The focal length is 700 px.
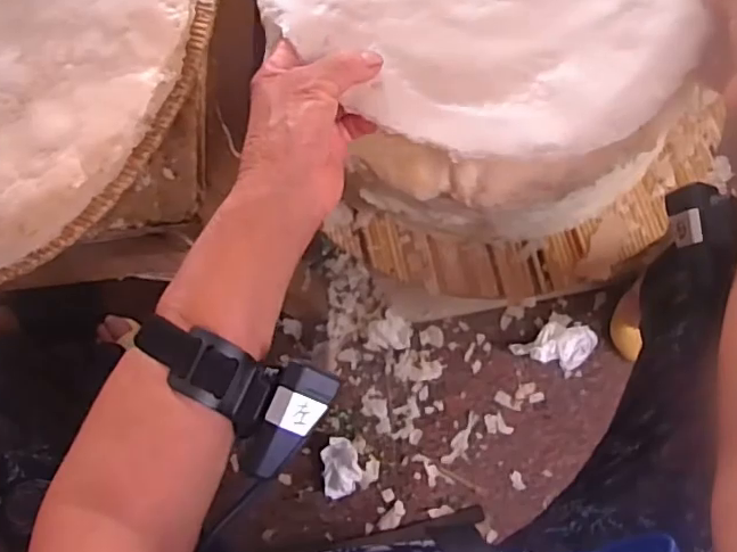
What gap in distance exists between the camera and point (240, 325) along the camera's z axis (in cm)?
36.2

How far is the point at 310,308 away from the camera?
888 millimetres

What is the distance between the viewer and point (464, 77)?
0.429 metres

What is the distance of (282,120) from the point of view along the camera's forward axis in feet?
1.207

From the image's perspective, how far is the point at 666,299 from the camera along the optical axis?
45.1 centimetres

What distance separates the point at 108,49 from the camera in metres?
0.448

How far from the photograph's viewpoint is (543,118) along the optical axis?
424 mm

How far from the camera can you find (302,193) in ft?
1.221

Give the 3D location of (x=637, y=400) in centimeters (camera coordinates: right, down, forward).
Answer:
(17.6, 9.0, 44.1)

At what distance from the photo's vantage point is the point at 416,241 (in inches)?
24.22
